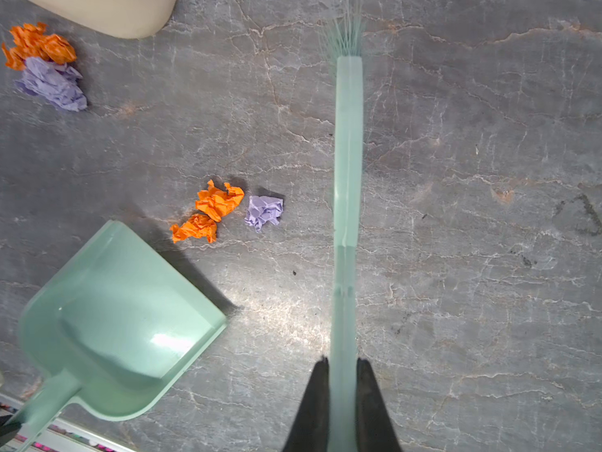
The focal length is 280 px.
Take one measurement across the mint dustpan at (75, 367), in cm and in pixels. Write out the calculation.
True span ≈ 12.8 cm
Opposite edges: (21, 317), (129, 418)
Apparent span = √((129 − 21)² + (418 − 317)²) = 148 px
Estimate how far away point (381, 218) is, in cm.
27.4
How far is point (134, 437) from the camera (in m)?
0.320
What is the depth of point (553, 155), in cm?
25.9
